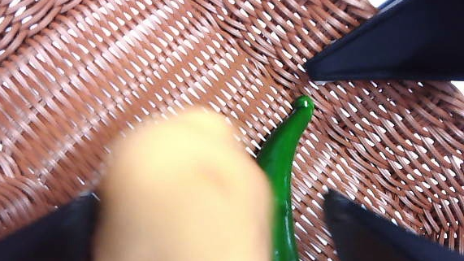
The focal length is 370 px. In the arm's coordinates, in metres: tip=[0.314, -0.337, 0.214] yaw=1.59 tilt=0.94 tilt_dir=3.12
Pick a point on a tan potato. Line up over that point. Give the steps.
Tan potato: pixel (179, 217)
Where the gripper would land: (209, 202)
Gap right in the image ≈ -0.010 m
Gap up in the image ≈ -0.013 m
Image right, in the arm's axes = (cos(yaw), sin(yaw)) = (cos(1.59), sin(1.59)) = (-0.019, 1.000)
Image up, in the arm's axes = (-sin(yaw), cos(yaw)) = (-1.000, -0.019)
Move = gap right × image right + gap up × image up = -0.010 × (-0.019, 1.000) + (-0.013) × (-1.000, -0.019) = (0.013, -0.010) m
Target = tip + move = (0.314, -0.337) + (0.013, -0.010) = (0.327, -0.347) m
Length of the move = √(0.013² + (-0.010)²) = 0.016 m
Lined up to begin with (within 0.02 m)? 0.016 < 0.02, so yes
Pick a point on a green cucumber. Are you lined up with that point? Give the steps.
Green cucumber: pixel (281, 202)
Where the gripper would land: (209, 202)
Gap right in the image ≈ 0.030 m
Gap up in the image ≈ 0.007 m
Image right, in the arm's axes = (cos(yaw), sin(yaw)) = (cos(1.59), sin(1.59)) = (-0.019, 1.000)
Image up, in the arm's axes = (-sin(yaw), cos(yaw)) = (-1.000, -0.019)
Move = gap right × image right + gap up × image up = 0.030 × (-0.019, 1.000) + 0.007 × (-1.000, -0.019) = (-0.008, 0.030) m
Target = tip + move = (0.314, -0.337) + (-0.008, 0.030) = (0.306, -0.307) m
Length of the move = √((-0.008)² + 0.030²) = 0.031 m
Lined up (within 0.02 m)? 0.031 ≥ 0.02, so no
